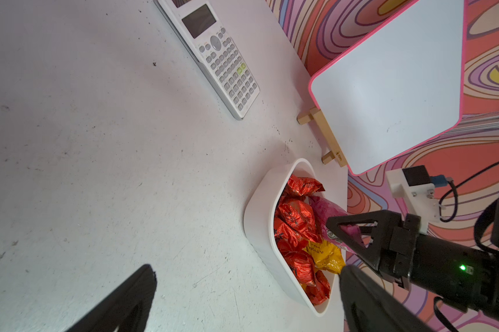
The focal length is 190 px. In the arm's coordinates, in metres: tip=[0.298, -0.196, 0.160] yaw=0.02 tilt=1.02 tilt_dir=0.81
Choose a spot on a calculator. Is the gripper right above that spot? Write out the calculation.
Calculator: at (218, 56)
Spot straight below the gripper: (135, 240)
Gap right in the picture: about 0.078 m
Gap up in the picture: about 0.222 m
Picture right, in the arm's axes = (cos(yaw), sin(yaw)) = (cos(0.02), sin(0.02)) = (1.000, 0.020)
Picture up, in the arm's axes = (-sin(yaw), cos(yaw)) = (-0.020, 1.000)
Move = gap right * picture right + gap up * picture up = 0.078 * (1.000, 0.020) + 0.222 * (-0.020, 1.000) = (0.074, 0.224) m
Goal = tip + move = (0.298, -0.196) + (0.074, 0.224) = (0.372, 0.028) m
Length of the move = sqrt(0.074^2 + 0.224^2) = 0.236 m
Lined up (within 0.02 m)? 0.236 >= 0.02, so no
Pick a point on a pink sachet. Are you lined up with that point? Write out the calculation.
Pink sachet: at (326, 210)
Spot straight below the gripper: (135, 240)
Gap right in the picture: about 0.249 m
Gap up in the picture: about 0.022 m
Picture right, in the arm's axes = (cos(yaw), sin(yaw)) = (cos(0.02), sin(0.02)) = (1.000, 0.020)
Picture up, in the arm's axes = (-sin(yaw), cos(yaw)) = (-0.020, 1.000)
Move = gap right * picture right + gap up * picture up = 0.249 * (1.000, 0.020) + 0.022 * (-0.020, 1.000) = (0.249, 0.027) m
Goal = tip + move = (0.298, -0.196) + (0.249, 0.027) = (0.547, -0.169) m
Length of the move = sqrt(0.249^2 + 0.027^2) = 0.250 m
Lined up (within 0.02 m)? 0.250 >= 0.02, so no
